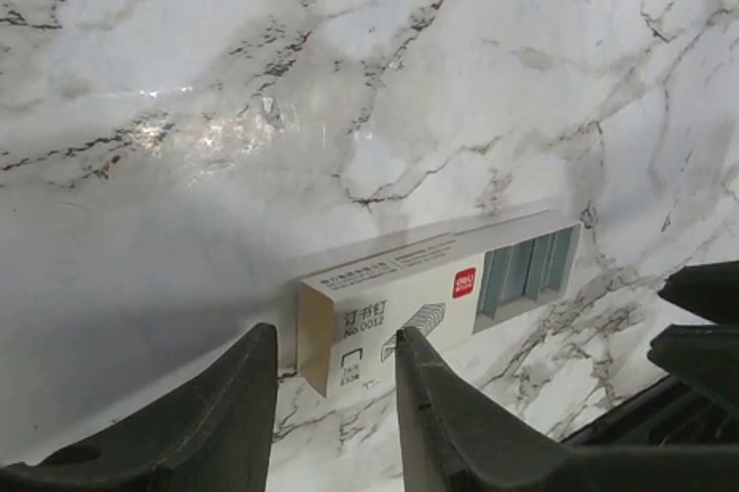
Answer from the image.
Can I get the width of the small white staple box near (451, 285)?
About 3 centimeters, judging by the image.
